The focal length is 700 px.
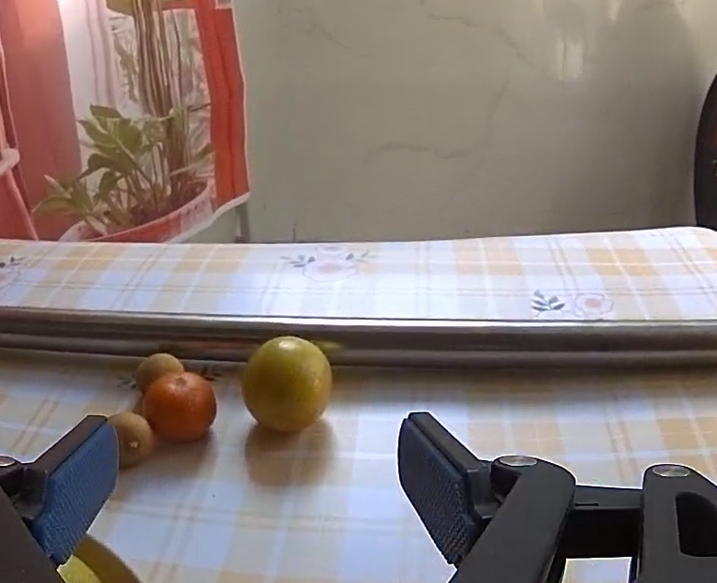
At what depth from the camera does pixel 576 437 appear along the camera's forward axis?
0.340m

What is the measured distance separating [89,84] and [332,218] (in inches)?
26.28

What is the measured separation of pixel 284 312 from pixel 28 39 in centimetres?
69.5

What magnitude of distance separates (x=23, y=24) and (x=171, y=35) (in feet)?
0.946

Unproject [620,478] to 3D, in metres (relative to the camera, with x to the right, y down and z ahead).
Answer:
(0.128, 0.089, 0.313)

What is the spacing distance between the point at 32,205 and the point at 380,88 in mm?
744

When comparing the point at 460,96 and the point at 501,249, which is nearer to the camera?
the point at 501,249

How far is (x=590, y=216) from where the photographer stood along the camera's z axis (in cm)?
150.3

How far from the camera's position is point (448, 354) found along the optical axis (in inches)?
15.04

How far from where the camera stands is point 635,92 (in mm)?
1364

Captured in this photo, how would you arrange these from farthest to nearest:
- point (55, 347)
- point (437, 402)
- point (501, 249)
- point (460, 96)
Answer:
point (460, 96) > point (501, 249) > point (55, 347) > point (437, 402)

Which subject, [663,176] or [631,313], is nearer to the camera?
[631,313]

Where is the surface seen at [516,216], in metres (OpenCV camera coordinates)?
(0.351, -0.161, 1.514)

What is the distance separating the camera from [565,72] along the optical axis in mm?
1358

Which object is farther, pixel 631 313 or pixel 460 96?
pixel 460 96

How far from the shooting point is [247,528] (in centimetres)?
29.7

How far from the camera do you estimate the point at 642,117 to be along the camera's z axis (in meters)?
1.388

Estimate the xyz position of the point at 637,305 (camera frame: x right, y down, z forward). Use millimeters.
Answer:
(188, 10, 445)

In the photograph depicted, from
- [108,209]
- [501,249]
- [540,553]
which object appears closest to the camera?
[540,553]

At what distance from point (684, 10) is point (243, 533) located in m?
1.404

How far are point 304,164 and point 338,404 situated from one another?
1.152 metres

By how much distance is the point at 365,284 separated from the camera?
0.484m

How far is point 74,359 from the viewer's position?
408mm
